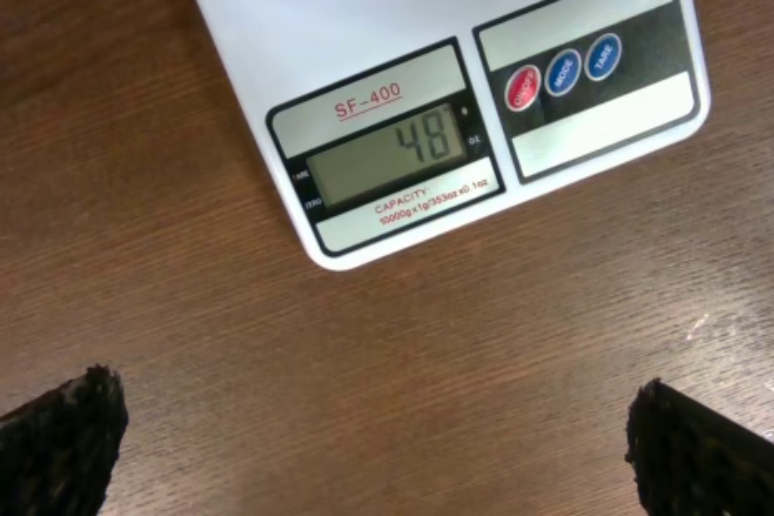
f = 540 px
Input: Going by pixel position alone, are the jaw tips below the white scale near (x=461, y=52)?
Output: yes
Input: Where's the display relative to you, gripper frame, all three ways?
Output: 0.8 cm to the right / 1.2 cm up / 10.6 cm forward
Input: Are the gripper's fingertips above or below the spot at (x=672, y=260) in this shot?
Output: below
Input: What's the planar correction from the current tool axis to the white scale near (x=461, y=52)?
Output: 2.5 cm to the right / 4.3 cm up
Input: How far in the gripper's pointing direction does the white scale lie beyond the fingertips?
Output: 11.3 cm
